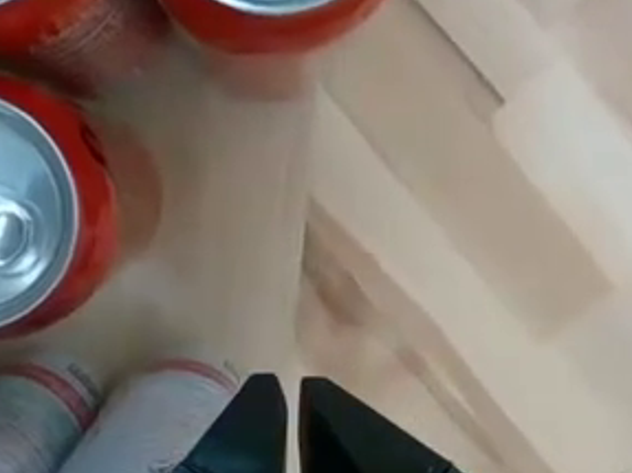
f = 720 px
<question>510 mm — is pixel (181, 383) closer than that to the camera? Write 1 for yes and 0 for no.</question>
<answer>1</answer>
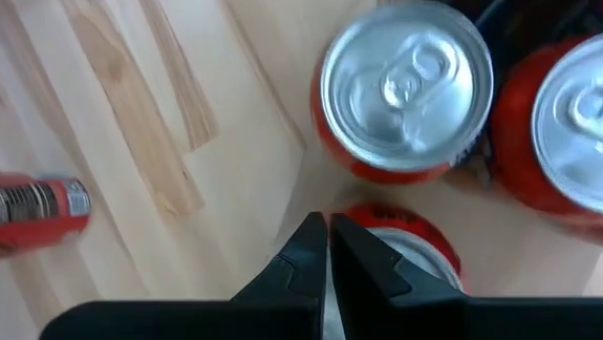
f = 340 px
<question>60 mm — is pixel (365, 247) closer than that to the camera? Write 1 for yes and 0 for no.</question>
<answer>0</answer>
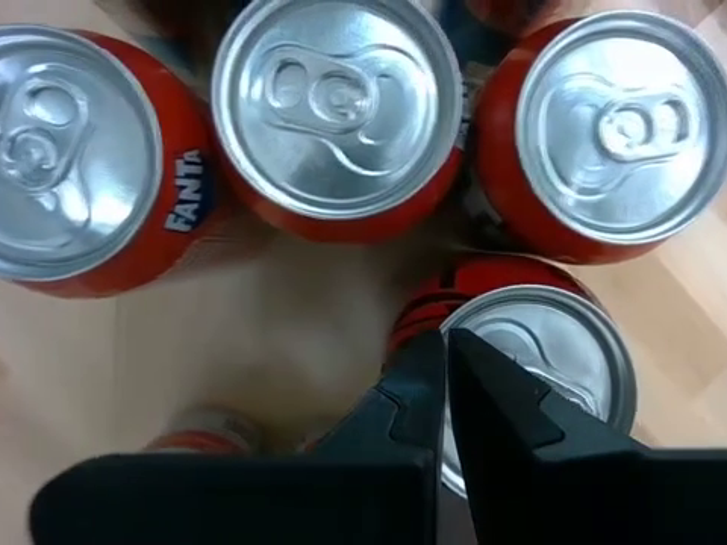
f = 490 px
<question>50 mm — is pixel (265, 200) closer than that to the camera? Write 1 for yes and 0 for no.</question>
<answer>0</answer>
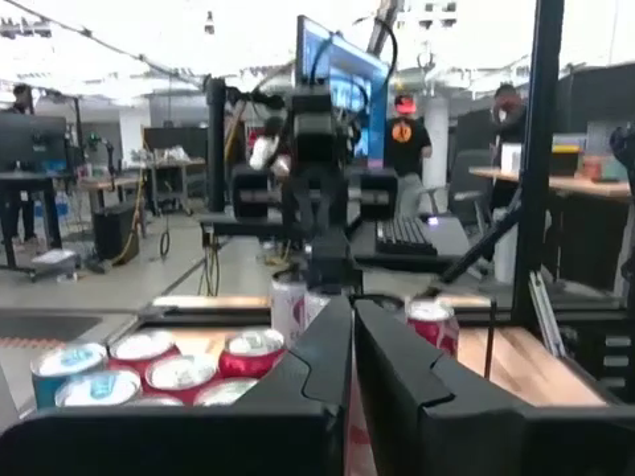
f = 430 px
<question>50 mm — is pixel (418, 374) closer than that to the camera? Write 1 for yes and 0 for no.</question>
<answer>0</answer>
